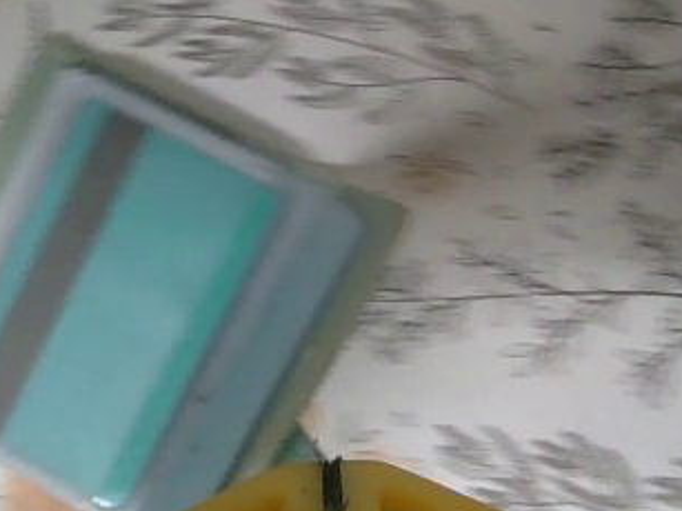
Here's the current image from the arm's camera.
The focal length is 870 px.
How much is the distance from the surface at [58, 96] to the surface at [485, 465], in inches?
~5.6 in.
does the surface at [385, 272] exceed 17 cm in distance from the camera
Yep.
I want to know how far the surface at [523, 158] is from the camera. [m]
~0.207 m.
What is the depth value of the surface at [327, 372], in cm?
~21.6 cm.
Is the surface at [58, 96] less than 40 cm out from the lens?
Yep.
